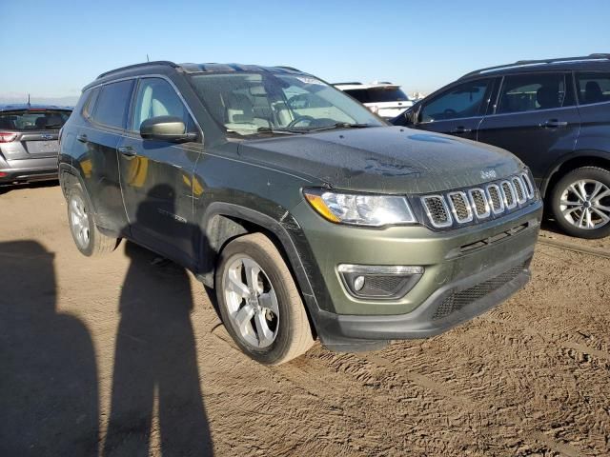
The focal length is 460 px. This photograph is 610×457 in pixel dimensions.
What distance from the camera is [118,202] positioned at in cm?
392

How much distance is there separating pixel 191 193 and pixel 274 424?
1.52 m

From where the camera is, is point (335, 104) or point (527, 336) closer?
point (527, 336)

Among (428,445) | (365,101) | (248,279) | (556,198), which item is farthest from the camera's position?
(365,101)

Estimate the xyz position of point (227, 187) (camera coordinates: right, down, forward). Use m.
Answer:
(-0.46, -0.25, 2.72)

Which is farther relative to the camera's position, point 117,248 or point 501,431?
point 117,248

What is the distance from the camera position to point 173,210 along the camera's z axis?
3.22m

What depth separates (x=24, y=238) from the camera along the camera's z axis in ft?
18.6

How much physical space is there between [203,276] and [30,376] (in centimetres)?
118

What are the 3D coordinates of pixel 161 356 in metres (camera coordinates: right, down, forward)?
(-0.92, 0.82, 2.94)

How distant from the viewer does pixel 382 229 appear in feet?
7.16

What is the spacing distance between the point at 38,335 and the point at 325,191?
8.02ft

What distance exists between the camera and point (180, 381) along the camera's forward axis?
8.81 ft

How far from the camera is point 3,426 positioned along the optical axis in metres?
2.35

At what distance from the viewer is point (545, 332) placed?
3053 mm

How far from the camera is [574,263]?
4176 millimetres

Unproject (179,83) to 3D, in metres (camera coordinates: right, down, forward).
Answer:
(-0.90, -1.04, 3.28)

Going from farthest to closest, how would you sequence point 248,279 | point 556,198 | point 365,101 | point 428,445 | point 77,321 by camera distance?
1. point 365,101
2. point 556,198
3. point 77,321
4. point 248,279
5. point 428,445

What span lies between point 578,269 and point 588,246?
2.45 feet

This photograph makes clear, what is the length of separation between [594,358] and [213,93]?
9.83ft

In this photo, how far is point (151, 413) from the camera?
241 cm

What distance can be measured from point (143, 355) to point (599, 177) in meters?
4.48

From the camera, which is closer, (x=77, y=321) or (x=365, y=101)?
(x=77, y=321)
